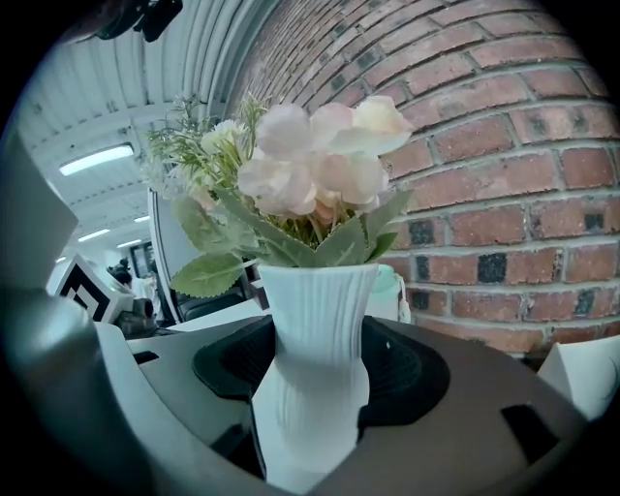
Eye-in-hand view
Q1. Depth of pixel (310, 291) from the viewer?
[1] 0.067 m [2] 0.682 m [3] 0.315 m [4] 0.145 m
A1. 1

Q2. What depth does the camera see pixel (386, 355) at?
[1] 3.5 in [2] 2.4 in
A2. 2

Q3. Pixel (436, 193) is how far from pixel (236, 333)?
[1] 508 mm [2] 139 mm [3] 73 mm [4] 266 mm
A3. 4

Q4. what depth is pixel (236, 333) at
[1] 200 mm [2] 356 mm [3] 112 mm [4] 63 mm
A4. 4

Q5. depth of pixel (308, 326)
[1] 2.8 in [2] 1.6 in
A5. 1

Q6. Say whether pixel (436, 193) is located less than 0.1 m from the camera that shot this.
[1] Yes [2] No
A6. 2

